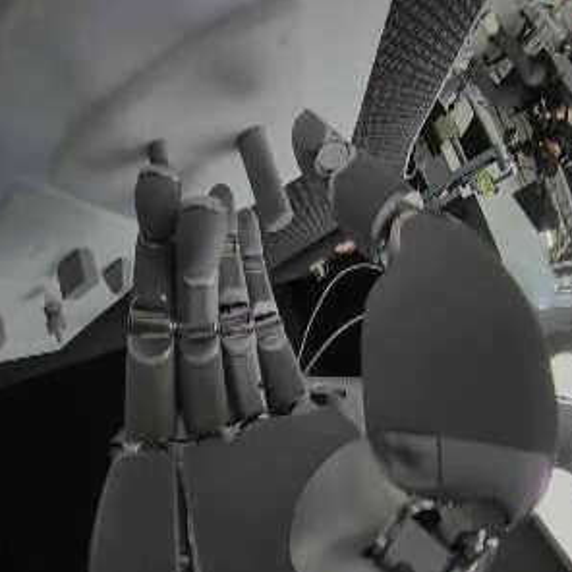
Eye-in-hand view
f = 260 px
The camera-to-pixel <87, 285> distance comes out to 127 millimetres.
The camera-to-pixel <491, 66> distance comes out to 1582 millimetres.
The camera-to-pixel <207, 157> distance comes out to 138 millimetres.
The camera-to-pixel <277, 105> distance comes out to 129 millimetres.
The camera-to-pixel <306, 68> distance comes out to 113 millimetres.
